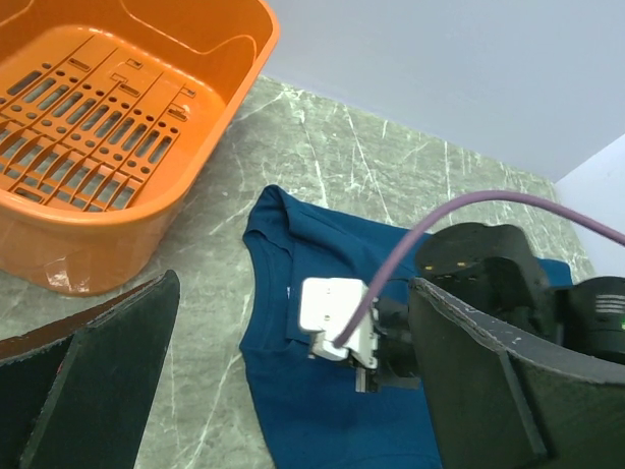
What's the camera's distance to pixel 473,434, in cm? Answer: Approx. 9.0 cm
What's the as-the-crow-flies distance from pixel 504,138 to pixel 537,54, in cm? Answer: Approx. 19.0 cm
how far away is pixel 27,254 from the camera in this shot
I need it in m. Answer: Approx. 0.292 m
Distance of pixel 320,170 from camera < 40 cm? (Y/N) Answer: N
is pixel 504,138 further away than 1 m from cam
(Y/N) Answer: N
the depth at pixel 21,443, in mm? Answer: Approx. 69 mm
